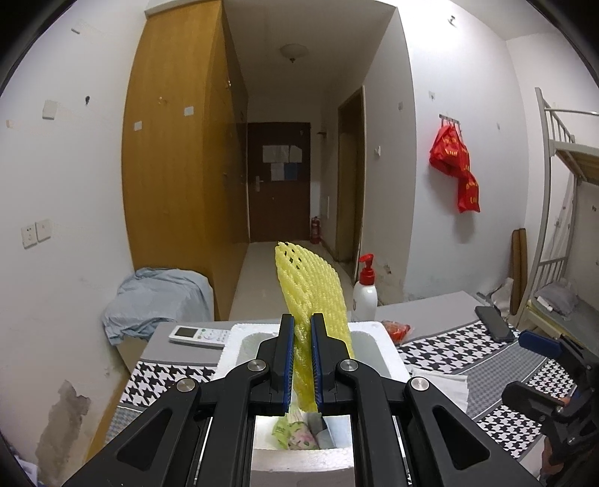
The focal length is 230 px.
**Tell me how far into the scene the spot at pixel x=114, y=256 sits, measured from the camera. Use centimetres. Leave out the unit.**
105.9

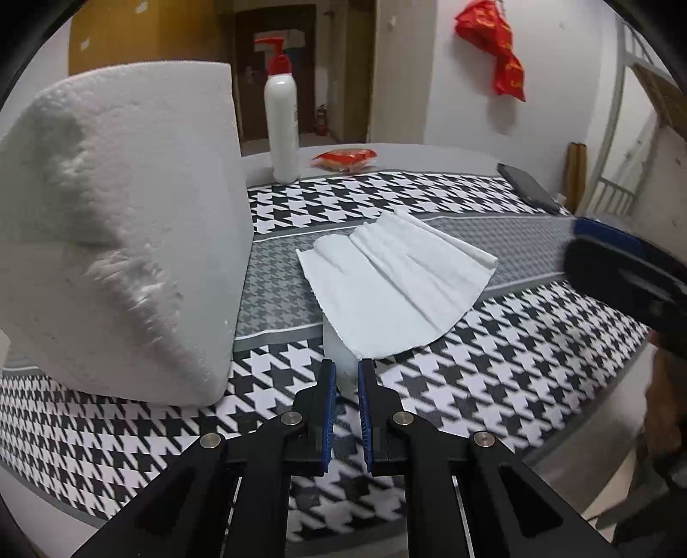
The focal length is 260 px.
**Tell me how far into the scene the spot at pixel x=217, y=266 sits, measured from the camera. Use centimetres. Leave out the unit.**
13.7

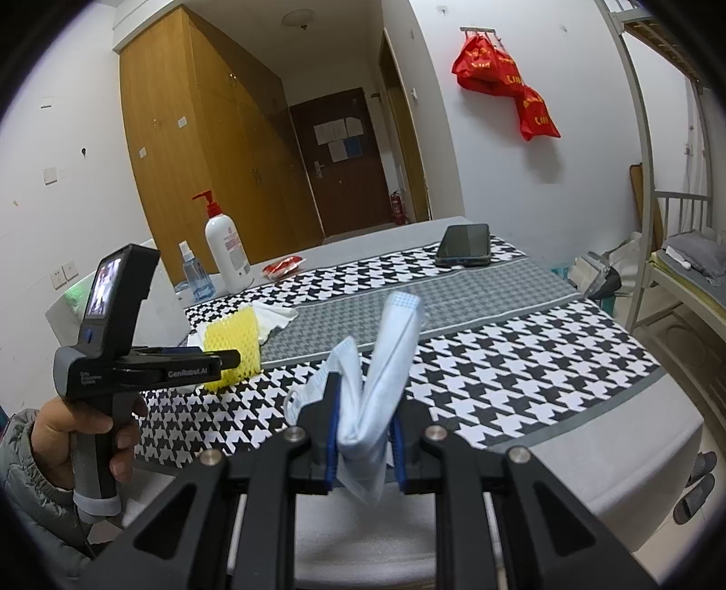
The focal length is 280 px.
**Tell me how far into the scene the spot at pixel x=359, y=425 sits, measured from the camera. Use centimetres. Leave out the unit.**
8.1

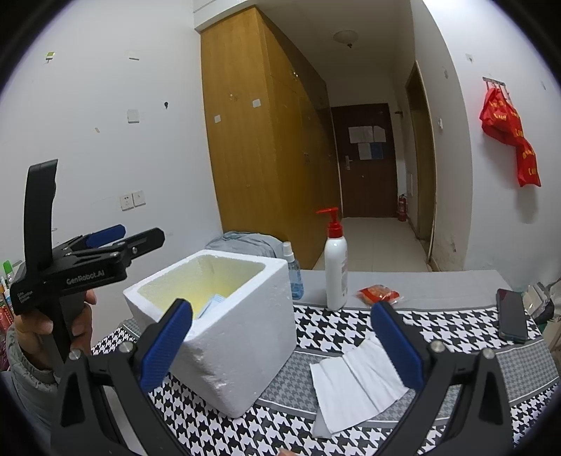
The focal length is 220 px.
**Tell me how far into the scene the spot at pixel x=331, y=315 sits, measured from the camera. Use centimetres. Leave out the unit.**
39.6

